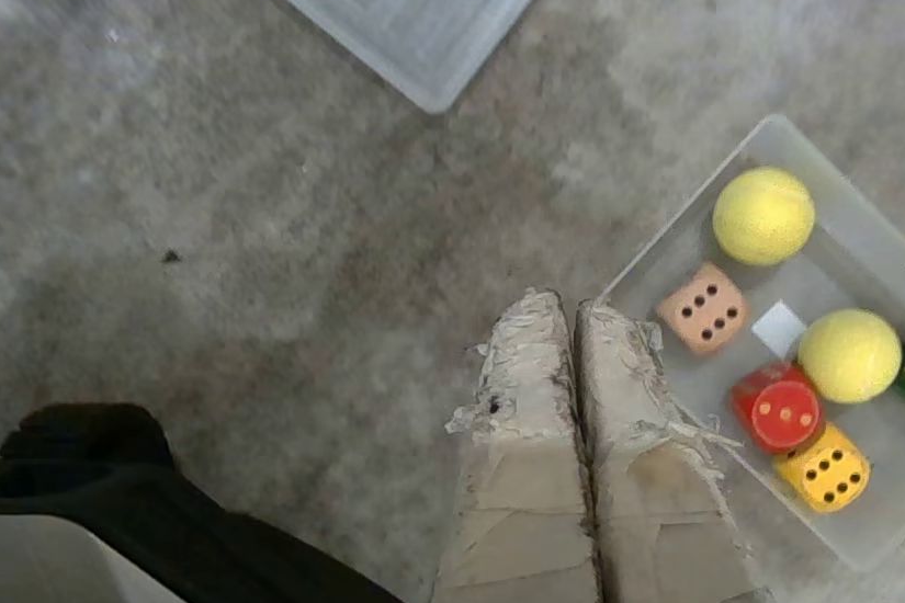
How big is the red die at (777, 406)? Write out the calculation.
Real size ~ 5.7 cm
Edge pixels: (754, 373), (803, 442)
Apparent size = sqrt((803 - 754)**2 + (442 - 373)**2) = 85 px
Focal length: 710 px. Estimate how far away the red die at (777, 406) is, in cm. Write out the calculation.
Depth = focal length * real size / apparent size = 710 * 5.7 / 85 = 47.6 cm
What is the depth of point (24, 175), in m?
0.528
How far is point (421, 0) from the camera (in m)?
0.493
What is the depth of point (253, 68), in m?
0.507
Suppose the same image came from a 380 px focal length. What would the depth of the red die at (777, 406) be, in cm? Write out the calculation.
Depth = focal length * real size / apparent size = 380 * 5.7 / 85 = 25.5 cm
